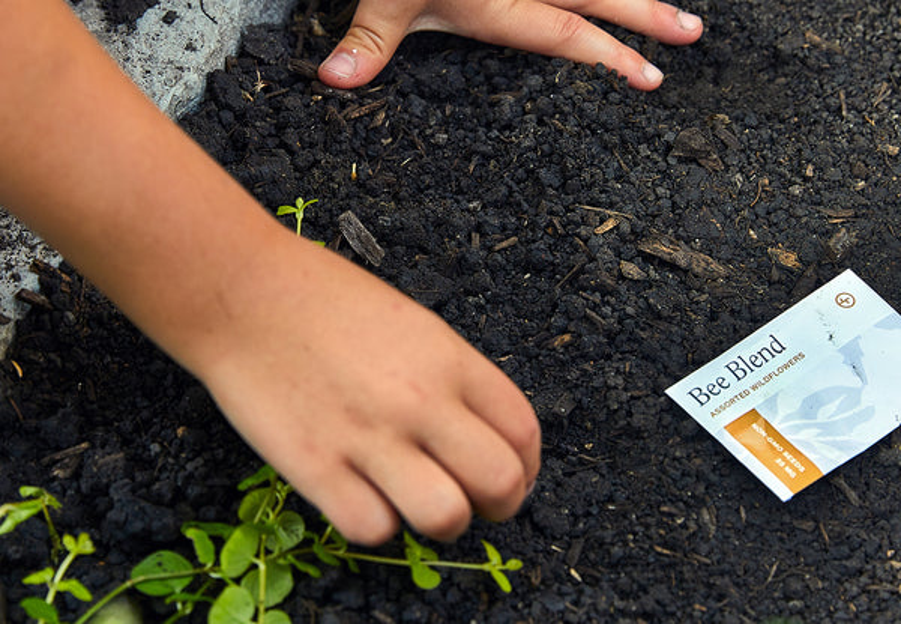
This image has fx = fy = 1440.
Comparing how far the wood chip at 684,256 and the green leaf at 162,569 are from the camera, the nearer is the green leaf.
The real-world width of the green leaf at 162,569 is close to 0.014 meters.
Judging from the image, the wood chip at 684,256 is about 0.036 meters long.
